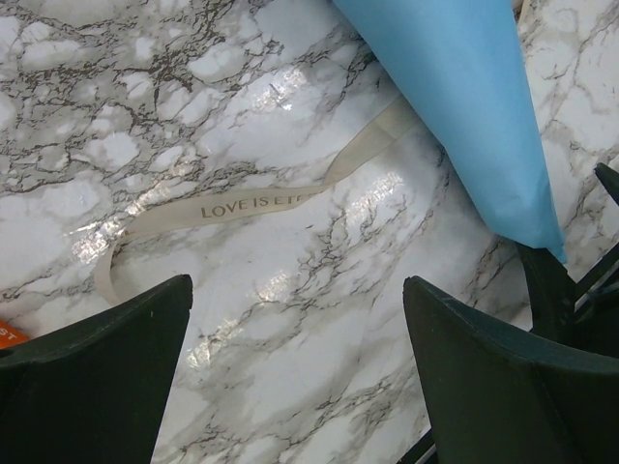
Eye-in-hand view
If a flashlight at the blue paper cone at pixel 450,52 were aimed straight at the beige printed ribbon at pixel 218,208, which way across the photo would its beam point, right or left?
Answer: left
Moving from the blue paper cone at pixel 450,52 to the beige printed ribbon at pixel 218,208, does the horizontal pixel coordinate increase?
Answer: no
